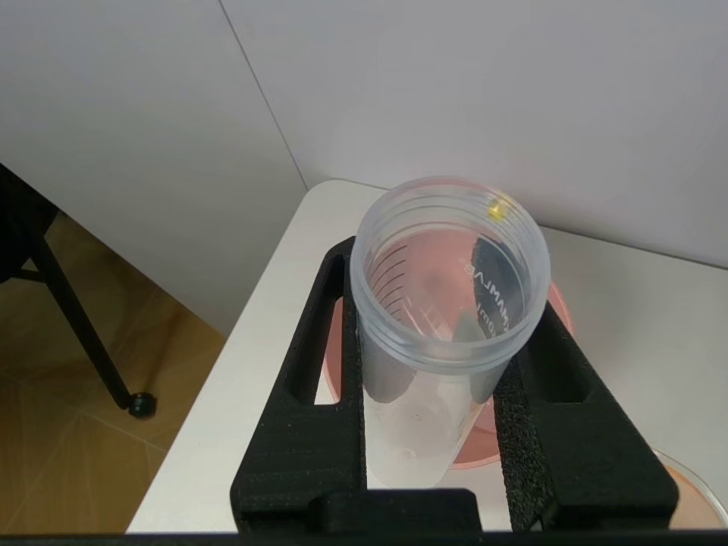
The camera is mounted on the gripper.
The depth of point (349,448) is 7 cm.
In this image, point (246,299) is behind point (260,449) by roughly 78 cm.
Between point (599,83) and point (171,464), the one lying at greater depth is point (171,464).
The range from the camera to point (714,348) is 33 cm.
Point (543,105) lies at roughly 29 cm from the camera.
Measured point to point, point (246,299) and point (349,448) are 80 cm apart.
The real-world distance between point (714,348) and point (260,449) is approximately 37 cm.
